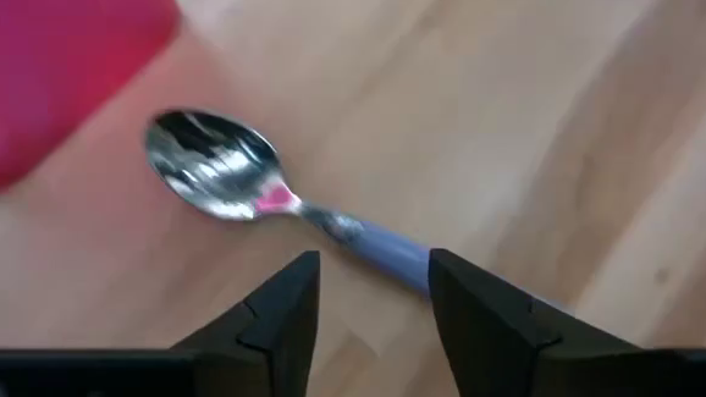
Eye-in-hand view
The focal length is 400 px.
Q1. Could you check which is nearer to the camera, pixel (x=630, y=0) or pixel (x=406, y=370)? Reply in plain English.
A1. It's pixel (x=406, y=370).

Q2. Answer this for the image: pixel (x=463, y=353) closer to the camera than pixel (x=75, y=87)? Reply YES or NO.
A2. YES

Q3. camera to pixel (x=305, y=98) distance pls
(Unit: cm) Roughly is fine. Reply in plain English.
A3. Close to 15 cm.

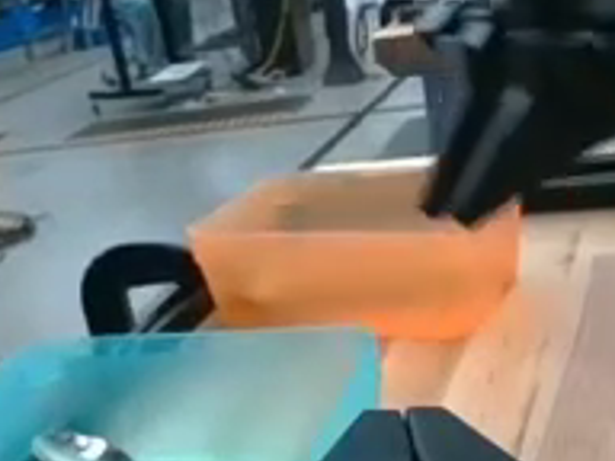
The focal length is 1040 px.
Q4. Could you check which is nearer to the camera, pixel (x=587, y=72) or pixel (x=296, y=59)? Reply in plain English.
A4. It's pixel (x=587, y=72).

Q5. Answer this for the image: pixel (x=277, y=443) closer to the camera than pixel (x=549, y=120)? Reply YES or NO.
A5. NO

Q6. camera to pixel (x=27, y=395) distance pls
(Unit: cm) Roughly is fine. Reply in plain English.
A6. Close to 50 cm.

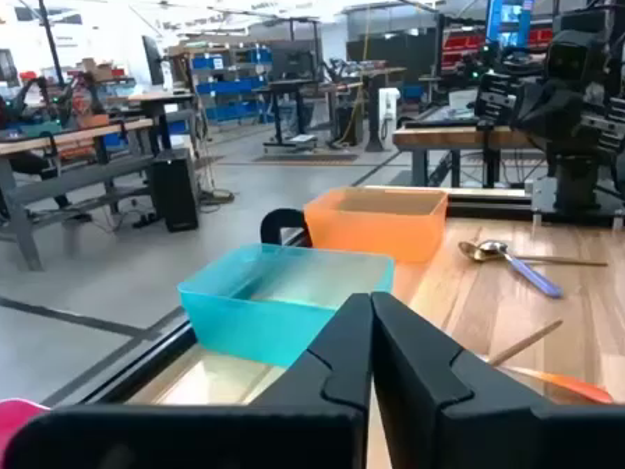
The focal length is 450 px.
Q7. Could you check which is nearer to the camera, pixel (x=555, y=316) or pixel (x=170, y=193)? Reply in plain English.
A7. It's pixel (x=555, y=316).

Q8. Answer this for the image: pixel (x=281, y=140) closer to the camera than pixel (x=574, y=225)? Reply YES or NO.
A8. NO

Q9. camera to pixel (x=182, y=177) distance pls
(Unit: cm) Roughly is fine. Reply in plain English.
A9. Close to 366 cm.

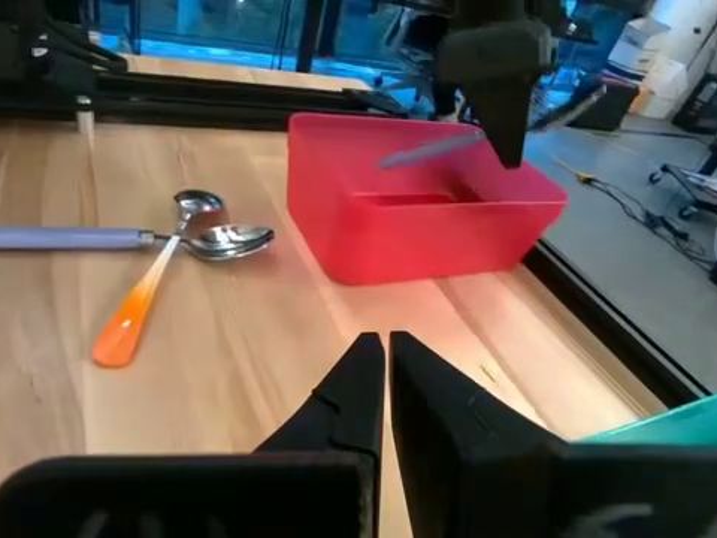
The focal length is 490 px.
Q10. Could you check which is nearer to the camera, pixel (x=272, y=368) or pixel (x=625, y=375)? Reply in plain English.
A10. It's pixel (x=272, y=368).

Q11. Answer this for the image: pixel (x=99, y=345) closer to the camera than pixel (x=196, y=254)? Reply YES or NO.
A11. YES

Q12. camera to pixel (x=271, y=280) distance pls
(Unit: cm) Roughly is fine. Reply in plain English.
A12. Close to 30 cm.

